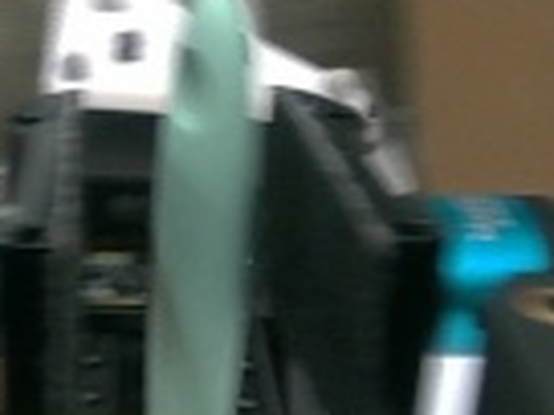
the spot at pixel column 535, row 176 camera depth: 194 cm.
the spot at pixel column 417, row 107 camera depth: 187 cm.
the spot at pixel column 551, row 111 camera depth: 188 cm.
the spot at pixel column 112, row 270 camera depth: 20 cm.
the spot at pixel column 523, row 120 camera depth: 189 cm.
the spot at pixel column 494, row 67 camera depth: 184 cm.
